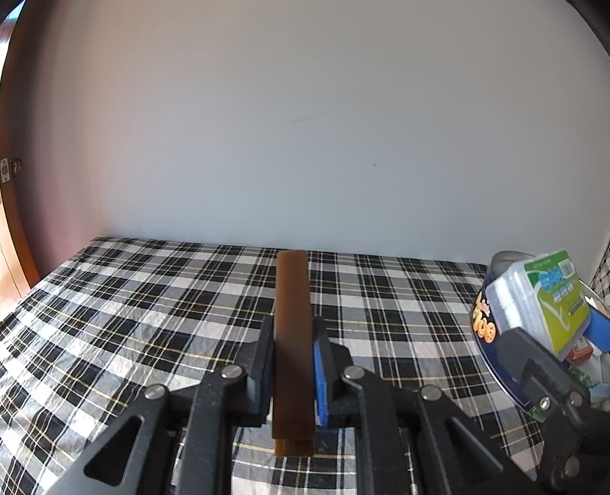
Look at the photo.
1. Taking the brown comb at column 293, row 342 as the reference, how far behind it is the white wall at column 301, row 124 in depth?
217 mm more distance.
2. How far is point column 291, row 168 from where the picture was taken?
341 mm from the camera.
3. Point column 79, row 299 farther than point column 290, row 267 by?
Something like 99 mm.
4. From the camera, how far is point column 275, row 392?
The camera is 84 mm from point column 275, row 392.
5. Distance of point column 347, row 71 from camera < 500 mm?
Yes
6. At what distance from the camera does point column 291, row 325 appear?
Somewhere near 104 mm.
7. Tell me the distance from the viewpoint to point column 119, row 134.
Its depth is about 318 mm.
